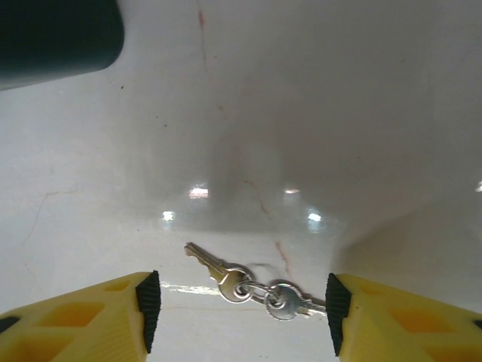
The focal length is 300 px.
What's the remaining forward stroke to the key seen at x=212, y=265 in inches? Number only.
Answer:
0.7
